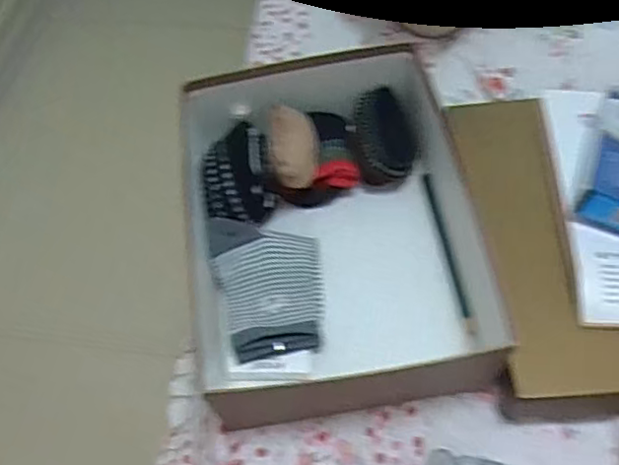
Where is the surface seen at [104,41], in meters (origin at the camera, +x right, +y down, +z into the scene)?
(-0.531, -0.495, 1.625)

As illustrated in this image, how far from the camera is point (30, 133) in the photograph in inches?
56.00

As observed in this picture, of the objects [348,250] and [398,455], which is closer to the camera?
[398,455]

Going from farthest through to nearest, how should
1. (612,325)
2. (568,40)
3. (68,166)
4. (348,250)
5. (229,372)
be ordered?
(68,166) → (568,40) → (348,250) → (229,372) → (612,325)

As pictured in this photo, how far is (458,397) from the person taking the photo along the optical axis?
502mm

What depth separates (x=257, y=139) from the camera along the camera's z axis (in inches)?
22.87

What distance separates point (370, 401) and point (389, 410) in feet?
0.056

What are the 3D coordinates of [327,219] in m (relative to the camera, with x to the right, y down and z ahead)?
(0.017, -0.012, 0.587)

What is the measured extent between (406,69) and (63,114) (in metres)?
1.154

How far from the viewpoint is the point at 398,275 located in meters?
0.556

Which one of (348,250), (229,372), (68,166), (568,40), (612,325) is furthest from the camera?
(68,166)

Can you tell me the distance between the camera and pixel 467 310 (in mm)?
531

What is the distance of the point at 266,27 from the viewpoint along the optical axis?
733 mm

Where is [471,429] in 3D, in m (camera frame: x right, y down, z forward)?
(0.126, 0.153, 0.487)

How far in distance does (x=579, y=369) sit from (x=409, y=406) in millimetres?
130

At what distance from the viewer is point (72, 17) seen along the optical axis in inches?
60.35

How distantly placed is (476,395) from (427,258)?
126 millimetres

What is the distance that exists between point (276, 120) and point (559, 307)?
293 mm

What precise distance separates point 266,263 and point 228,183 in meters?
0.079

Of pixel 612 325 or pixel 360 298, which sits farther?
pixel 360 298

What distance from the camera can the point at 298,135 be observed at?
57.5 cm

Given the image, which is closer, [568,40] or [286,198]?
[286,198]

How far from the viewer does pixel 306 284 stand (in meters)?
0.546
